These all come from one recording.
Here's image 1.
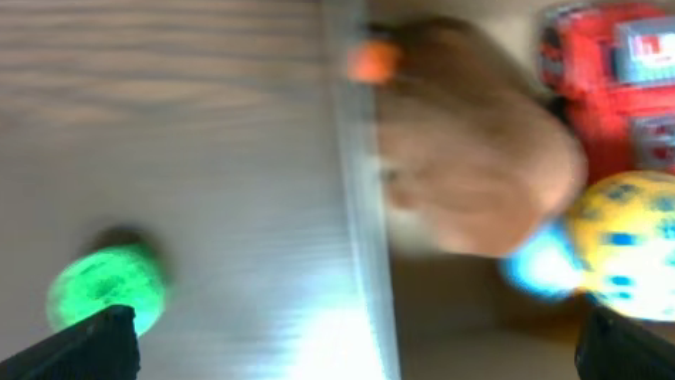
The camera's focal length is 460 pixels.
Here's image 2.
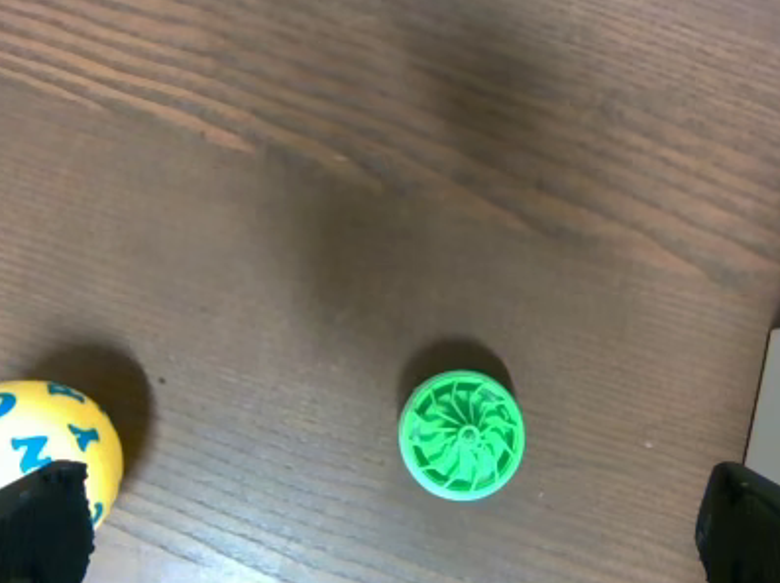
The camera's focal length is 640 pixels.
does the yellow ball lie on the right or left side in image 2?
left
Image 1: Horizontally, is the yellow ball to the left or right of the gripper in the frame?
right
